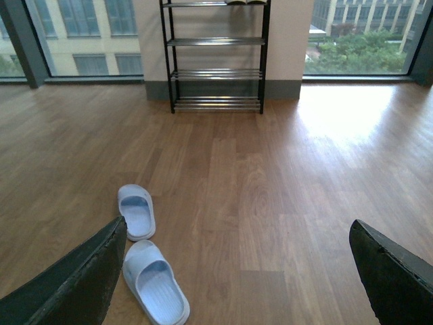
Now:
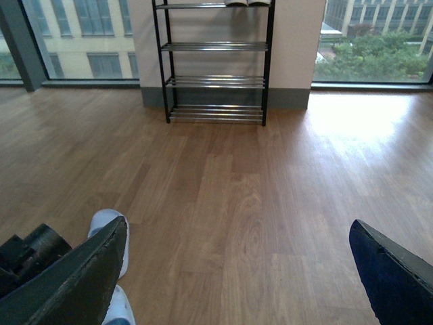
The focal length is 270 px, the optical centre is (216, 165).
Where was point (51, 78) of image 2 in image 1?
[53, 75]
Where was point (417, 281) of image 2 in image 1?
on the gripper
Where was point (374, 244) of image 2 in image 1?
on the gripper
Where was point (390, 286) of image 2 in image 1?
on the gripper
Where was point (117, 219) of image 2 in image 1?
on the gripper
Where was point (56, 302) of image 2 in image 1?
on the gripper
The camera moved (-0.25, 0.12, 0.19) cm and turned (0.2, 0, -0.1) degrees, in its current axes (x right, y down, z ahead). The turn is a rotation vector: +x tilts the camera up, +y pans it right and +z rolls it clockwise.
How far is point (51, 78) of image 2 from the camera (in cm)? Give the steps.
Match in image 1: (53, 75)
Lens distortion: small
Corrected for the turn = (53, 75) rotated by (-0.2, 0, 0.1) degrees = (53, 76)
Disparity in x = 53 - 51 = 2 px, too small to triangulate
Depth: about 187.6 cm
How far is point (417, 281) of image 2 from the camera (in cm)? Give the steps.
Match in image 1: it moves with the camera, so can't triangulate
Depth: about 7.0 cm
